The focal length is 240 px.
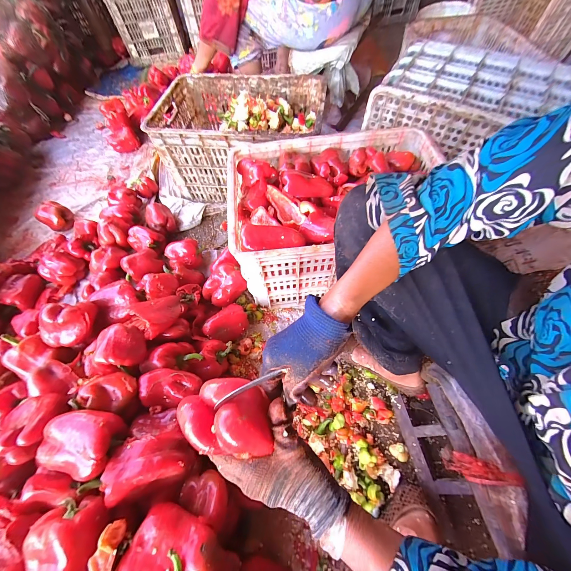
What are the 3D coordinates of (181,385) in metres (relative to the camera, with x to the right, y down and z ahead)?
(-0.206, 0.200, 0.481)

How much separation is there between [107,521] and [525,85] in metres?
1.212

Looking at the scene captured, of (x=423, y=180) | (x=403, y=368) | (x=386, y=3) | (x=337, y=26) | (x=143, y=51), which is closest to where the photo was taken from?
(x=423, y=180)

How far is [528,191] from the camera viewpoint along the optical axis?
205mm

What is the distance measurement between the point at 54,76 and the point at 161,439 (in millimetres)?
1802

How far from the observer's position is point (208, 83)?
0.882 metres

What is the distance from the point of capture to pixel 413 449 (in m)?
0.524

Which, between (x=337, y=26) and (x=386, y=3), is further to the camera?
(x=386, y=3)

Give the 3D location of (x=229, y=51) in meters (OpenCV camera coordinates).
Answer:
(-0.232, -0.970, 1.006)

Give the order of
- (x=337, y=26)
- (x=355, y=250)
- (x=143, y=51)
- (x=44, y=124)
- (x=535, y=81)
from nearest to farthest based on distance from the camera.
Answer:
(x=355, y=250)
(x=535, y=81)
(x=337, y=26)
(x=44, y=124)
(x=143, y=51)

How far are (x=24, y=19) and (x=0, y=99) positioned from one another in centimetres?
38.3

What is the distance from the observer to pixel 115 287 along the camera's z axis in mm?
601

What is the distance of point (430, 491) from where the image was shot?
0.492m

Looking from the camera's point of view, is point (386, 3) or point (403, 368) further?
point (386, 3)

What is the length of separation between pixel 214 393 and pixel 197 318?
42.8cm

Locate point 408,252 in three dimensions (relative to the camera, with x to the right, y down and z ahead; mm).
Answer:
(131, -35, 259)

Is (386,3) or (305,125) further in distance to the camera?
(386,3)

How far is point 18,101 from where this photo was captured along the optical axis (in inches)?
42.55

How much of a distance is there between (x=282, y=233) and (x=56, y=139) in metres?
1.443

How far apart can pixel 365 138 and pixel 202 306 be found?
2.079 ft

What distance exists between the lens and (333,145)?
65.3cm

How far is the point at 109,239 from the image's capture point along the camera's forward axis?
76.5cm

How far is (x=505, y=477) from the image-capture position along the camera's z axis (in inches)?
13.17
